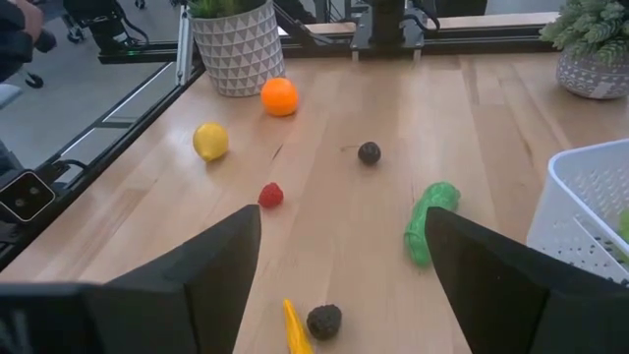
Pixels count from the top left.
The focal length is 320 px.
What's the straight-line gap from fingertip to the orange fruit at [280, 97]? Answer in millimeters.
The fingertips are 362 millimeters from the orange fruit at [280, 97].
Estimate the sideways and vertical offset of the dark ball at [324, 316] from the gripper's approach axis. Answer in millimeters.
The alignment correction needed for the dark ball at [324, 316] in the gripper's frame is 2 millimeters left and 119 millimeters down.
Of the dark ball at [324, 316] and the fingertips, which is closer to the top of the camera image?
The fingertips are closer to the top edge than the dark ball at [324, 316].
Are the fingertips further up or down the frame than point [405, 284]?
The fingertips are further up in the frame.
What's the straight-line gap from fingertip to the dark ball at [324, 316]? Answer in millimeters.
The fingertips are 145 millimeters from the dark ball at [324, 316].
